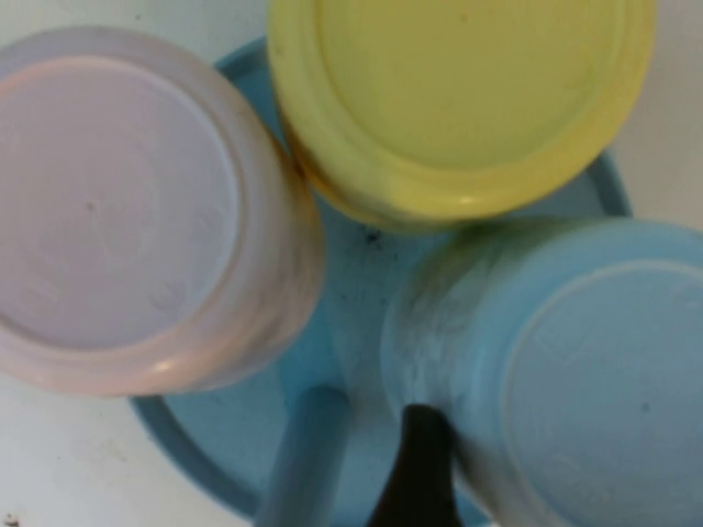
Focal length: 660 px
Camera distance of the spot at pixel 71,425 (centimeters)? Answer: ~26.1 centimeters
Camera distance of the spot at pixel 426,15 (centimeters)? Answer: ~10.8 centimeters
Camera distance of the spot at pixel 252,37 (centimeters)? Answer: ~24.1 centimeters
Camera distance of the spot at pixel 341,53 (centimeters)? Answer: ~11.0 centimeters
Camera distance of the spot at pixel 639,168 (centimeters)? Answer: ~23.6 centimeters
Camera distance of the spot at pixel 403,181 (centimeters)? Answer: ~11.3 centimeters
